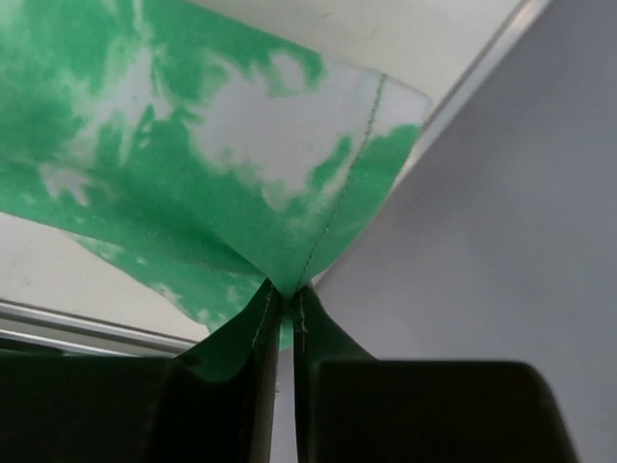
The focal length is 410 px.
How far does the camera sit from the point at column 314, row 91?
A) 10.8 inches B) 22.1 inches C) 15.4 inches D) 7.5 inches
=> D) 7.5 inches
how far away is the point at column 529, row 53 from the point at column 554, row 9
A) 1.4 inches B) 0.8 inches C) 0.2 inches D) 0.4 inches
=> B) 0.8 inches
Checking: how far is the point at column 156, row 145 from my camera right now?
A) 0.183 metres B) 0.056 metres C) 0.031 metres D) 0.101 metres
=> A) 0.183 metres
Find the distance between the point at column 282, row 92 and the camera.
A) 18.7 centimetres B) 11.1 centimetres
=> A) 18.7 centimetres
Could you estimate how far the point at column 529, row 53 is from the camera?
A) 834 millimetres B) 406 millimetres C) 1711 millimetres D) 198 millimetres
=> D) 198 millimetres
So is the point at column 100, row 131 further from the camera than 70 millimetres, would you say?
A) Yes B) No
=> A) Yes
